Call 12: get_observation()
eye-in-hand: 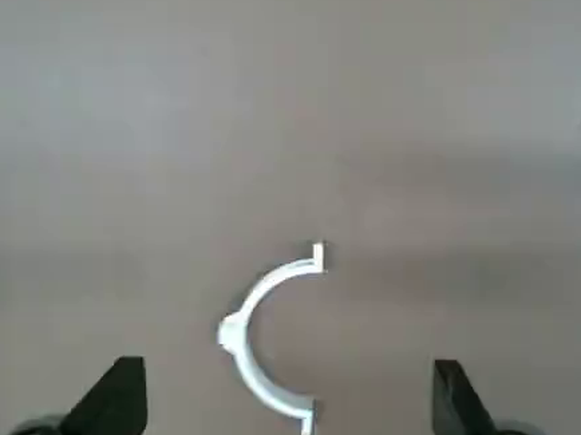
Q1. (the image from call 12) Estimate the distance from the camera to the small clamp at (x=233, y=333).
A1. About 40 cm

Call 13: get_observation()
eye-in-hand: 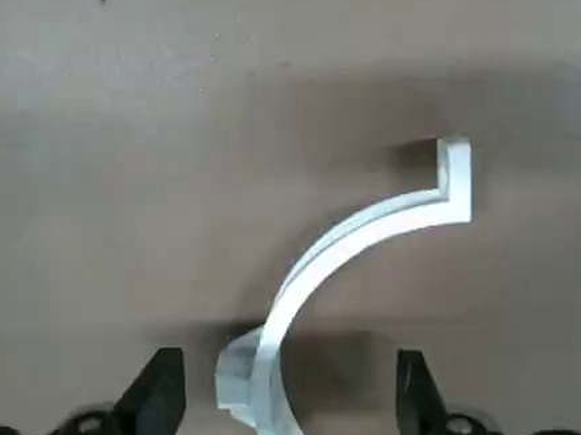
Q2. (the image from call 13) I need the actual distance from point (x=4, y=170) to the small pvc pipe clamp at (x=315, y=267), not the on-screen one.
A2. About 10 cm

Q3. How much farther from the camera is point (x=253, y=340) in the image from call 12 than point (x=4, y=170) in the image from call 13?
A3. 24 cm

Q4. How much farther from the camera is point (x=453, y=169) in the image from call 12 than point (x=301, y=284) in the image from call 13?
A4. 23 cm

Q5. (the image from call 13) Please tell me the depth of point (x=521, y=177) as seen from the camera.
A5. About 15 cm

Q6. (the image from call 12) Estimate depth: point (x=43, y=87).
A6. About 38 cm

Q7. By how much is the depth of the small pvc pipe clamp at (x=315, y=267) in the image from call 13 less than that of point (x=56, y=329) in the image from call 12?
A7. 27 cm

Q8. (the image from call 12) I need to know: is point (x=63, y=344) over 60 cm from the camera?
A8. Nope

